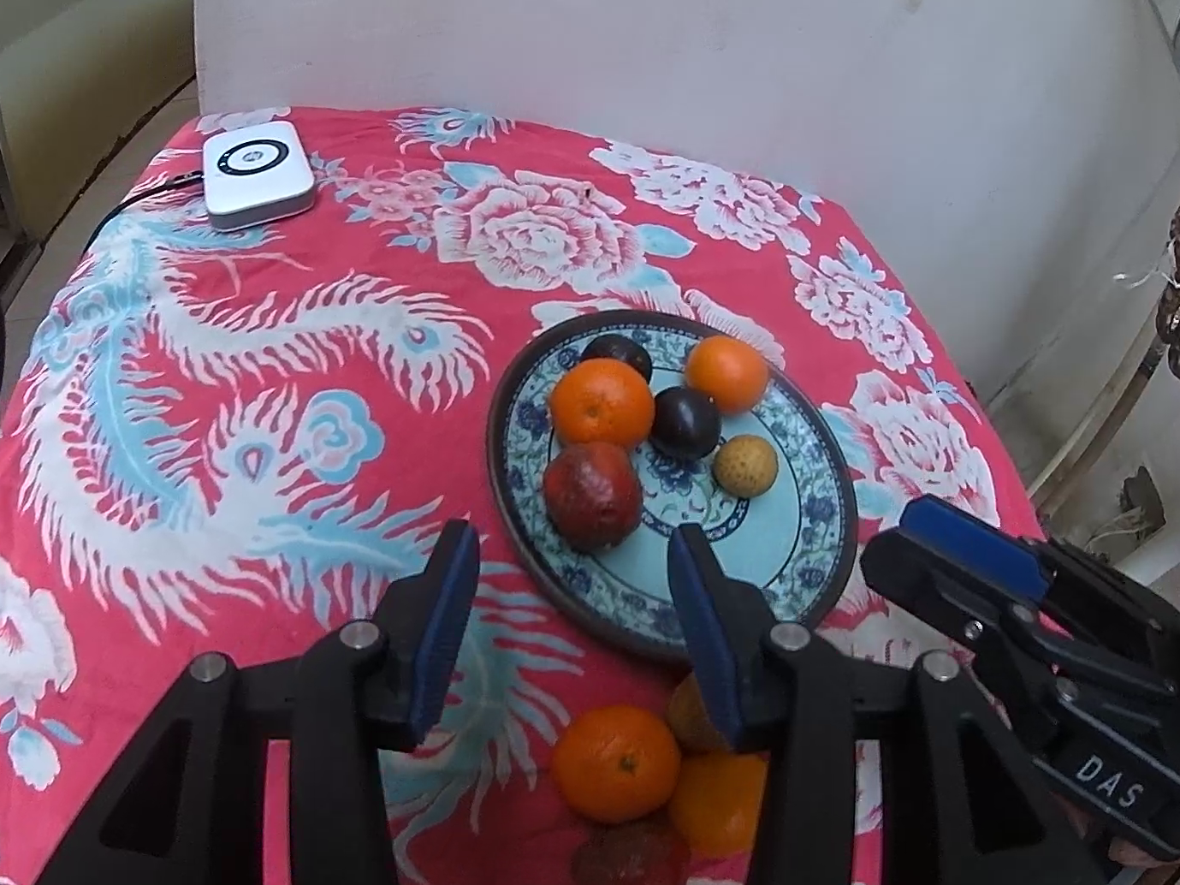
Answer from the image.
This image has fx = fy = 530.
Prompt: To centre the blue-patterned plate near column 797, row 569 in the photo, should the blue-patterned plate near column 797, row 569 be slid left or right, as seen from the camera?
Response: Left

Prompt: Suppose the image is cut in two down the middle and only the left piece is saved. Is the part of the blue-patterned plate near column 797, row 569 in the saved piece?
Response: No

